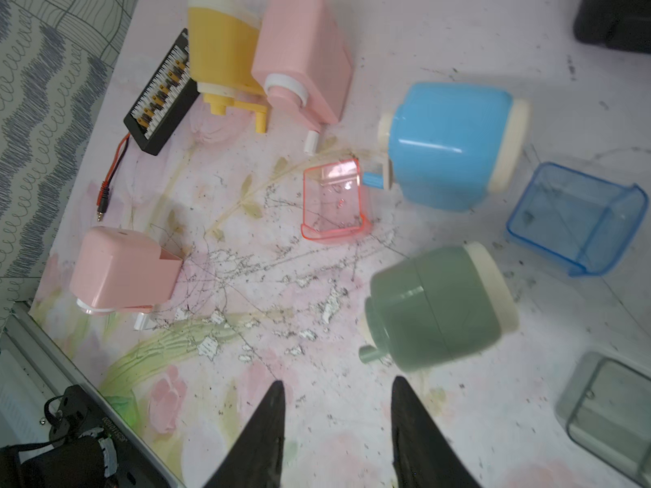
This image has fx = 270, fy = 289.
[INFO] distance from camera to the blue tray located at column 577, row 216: 183 mm.
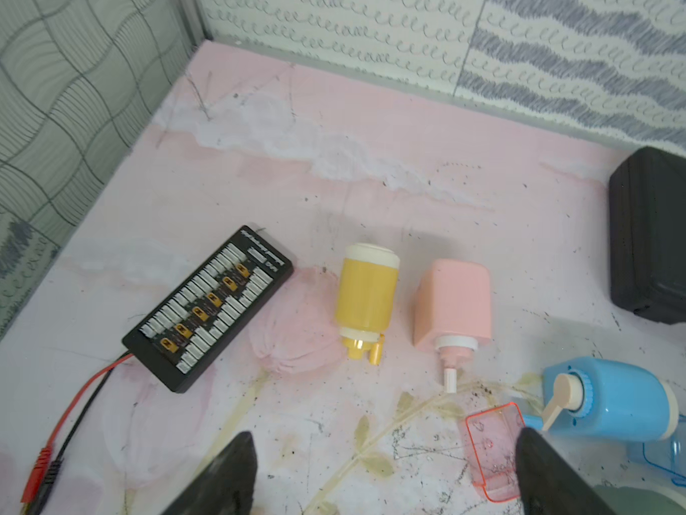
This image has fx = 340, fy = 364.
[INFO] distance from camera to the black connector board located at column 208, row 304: 331 mm.
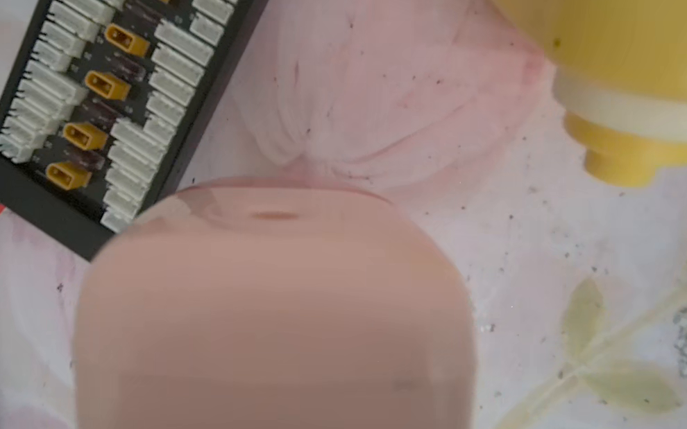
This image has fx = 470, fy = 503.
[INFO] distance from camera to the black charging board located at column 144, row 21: 140 mm.
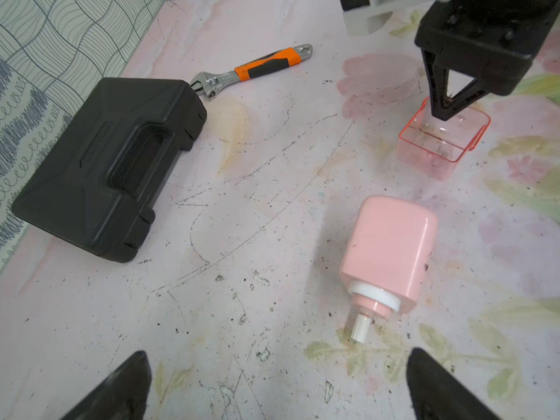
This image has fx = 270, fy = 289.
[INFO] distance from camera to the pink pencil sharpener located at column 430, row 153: 286 mm.
